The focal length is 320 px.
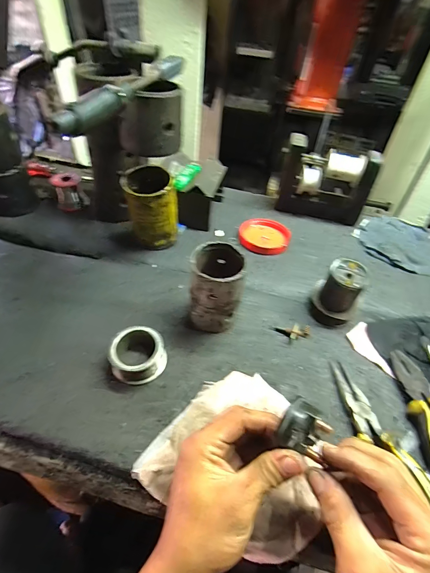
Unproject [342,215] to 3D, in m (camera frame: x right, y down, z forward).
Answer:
(0.253, -0.142, 0.629)

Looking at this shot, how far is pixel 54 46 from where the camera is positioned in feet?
1.809

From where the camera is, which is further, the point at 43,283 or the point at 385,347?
the point at 43,283

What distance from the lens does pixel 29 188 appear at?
0.576m

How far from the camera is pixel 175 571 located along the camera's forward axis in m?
0.220

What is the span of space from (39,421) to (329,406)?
0.322 metres

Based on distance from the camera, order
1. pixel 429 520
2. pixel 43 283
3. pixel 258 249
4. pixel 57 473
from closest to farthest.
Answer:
pixel 429 520
pixel 57 473
pixel 43 283
pixel 258 249

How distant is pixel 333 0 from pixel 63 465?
37.13 inches

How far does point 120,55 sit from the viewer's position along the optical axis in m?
0.473

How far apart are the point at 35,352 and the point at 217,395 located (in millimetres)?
232

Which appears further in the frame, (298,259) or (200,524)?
(298,259)

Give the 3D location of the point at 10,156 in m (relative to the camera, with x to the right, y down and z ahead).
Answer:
(-0.342, -0.217, 0.527)

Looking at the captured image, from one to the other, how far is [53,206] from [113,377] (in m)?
0.413

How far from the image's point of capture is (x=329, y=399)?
0.372 m

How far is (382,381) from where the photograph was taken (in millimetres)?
394

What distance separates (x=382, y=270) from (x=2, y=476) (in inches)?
32.26

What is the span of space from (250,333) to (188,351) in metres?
0.090

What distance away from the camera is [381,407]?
14.75 inches

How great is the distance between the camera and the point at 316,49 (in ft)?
2.362

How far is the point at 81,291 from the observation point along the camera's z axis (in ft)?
1.545

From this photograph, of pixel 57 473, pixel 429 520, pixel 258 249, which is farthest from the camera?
pixel 258 249

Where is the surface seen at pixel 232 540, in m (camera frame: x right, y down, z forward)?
(0.012, 0.179, 0.223)

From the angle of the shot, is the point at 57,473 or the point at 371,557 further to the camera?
the point at 57,473
